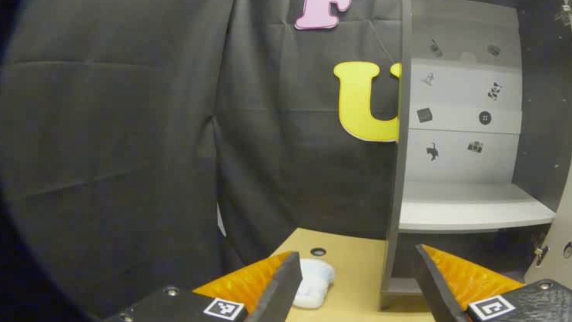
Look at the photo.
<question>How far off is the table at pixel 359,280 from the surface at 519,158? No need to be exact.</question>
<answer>65 cm.</answer>
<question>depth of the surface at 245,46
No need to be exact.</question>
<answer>93 cm.</answer>
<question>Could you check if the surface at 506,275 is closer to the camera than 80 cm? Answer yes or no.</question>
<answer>Yes.</answer>
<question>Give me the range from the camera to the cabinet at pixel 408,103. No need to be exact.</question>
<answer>35 cm.</answer>
